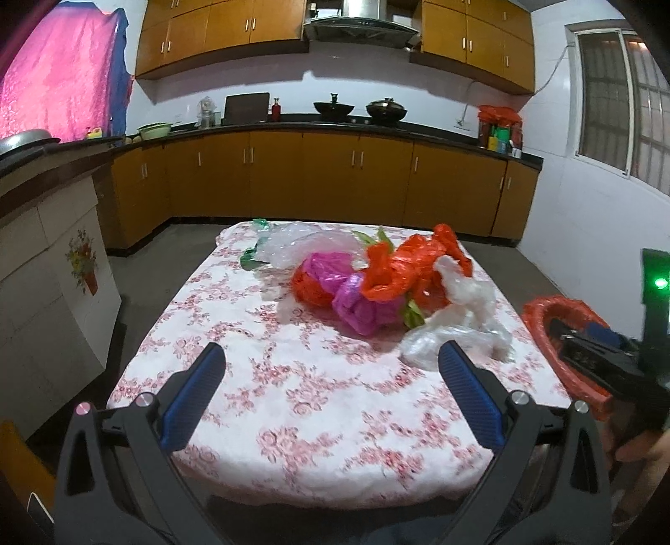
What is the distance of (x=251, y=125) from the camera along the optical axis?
1500 millimetres

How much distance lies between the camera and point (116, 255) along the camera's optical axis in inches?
55.89

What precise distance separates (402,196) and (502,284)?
92.6cm

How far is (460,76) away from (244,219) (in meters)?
2.32

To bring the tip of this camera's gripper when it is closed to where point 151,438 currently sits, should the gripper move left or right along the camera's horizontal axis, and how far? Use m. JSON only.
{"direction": "left", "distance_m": 0.052}

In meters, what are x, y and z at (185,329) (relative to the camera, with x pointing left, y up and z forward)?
(0.191, -0.071, 0.288)

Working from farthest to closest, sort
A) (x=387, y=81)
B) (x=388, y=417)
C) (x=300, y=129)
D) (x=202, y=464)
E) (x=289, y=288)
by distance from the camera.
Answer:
(x=387, y=81)
(x=300, y=129)
(x=289, y=288)
(x=388, y=417)
(x=202, y=464)

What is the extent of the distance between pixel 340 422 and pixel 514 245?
2.43 m

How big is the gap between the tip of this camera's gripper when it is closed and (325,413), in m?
0.13

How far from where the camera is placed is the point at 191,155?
1581mm

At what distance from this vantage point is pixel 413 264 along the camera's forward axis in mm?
304

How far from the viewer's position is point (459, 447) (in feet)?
0.58

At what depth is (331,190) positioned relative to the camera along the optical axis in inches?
68.61

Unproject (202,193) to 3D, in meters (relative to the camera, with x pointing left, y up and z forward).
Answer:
(1.019, 0.621, 1.745)

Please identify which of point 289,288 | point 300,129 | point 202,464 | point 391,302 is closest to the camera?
point 202,464

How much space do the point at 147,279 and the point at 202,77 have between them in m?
1.96

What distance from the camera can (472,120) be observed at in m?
1.83

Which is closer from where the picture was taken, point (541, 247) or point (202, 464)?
point (202, 464)

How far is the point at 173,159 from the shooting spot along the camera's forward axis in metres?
1.59

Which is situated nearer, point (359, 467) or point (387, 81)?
point (359, 467)

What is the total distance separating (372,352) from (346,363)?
0.03 meters

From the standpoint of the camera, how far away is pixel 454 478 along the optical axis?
15.5cm

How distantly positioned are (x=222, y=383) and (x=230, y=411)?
0.04 m

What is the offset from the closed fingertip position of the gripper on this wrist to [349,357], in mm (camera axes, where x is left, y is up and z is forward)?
(-18, -58, 147)

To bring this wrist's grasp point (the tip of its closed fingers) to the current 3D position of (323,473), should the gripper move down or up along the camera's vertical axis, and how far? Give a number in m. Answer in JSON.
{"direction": "down", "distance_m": 0.128}

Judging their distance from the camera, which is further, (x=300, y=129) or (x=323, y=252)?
(x=300, y=129)

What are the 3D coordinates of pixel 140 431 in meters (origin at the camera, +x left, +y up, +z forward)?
(0.057, -0.047, 0.049)
